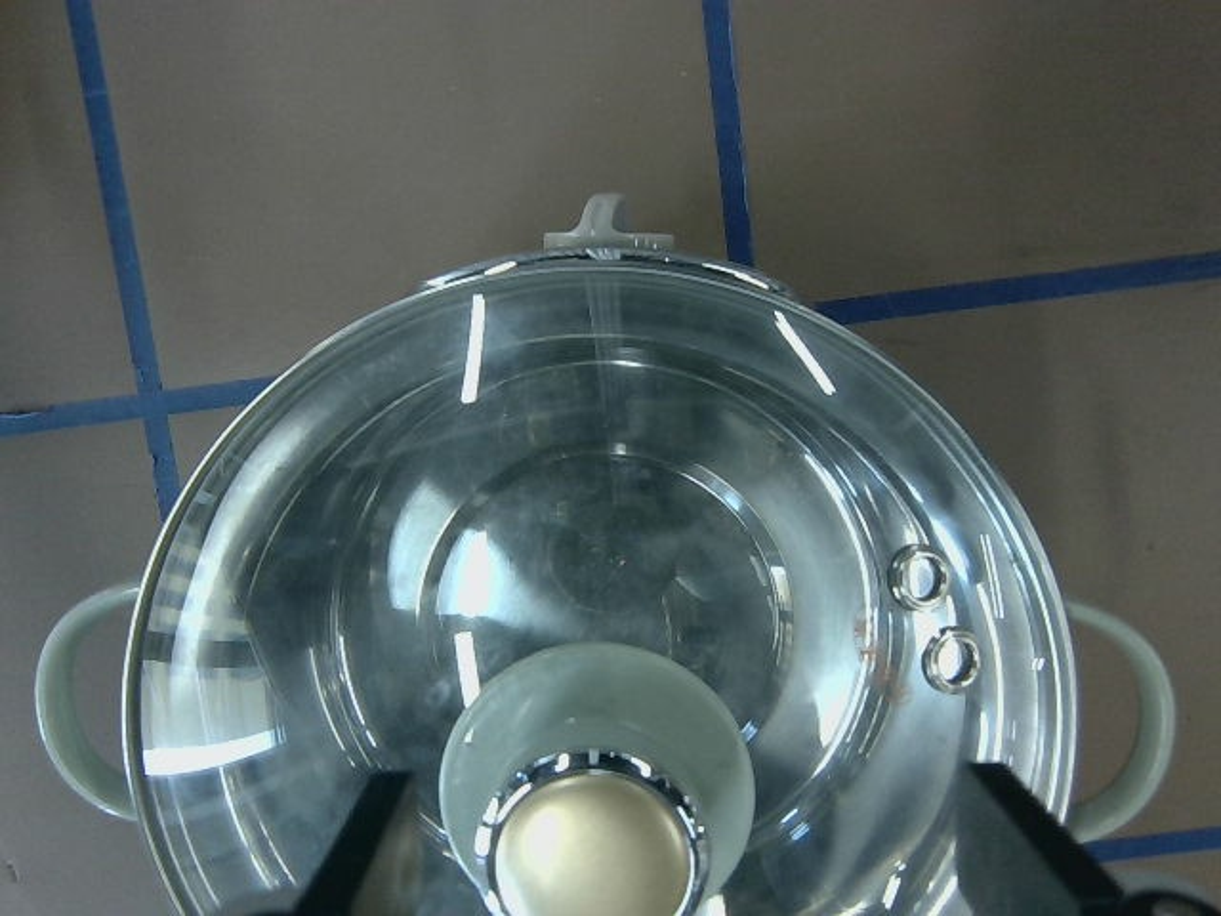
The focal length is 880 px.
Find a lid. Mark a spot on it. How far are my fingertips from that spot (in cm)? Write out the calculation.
Where the fingertips would meet: pixel (681, 783), depth ≈ 16.0 cm
Lid: pixel (859, 554), depth ≈ 24.8 cm
Forward = object depth - fingertip depth = 24.8 - 16.0 = 8.8 cm
Right of the fingertips ≈ 5.6 cm
Down from the fingertips ≈ -3.1 cm
Distance = √(forward² + right² + down²) = √(8.8² + 5.6² + (-3.1)²) = 10.9 cm
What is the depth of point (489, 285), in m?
0.213
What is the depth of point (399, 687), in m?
0.271
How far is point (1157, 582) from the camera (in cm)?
35.5
